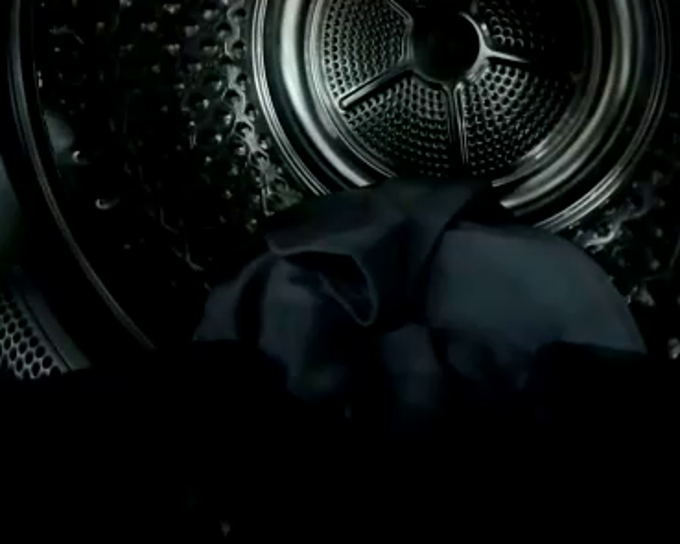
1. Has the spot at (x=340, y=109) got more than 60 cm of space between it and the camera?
nope
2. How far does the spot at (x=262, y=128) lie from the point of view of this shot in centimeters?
40.9 cm
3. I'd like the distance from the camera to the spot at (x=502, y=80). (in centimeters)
25.7 cm
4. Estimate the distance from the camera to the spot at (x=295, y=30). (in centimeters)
31.9 cm
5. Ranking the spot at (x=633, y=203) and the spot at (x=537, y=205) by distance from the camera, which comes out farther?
the spot at (x=537, y=205)
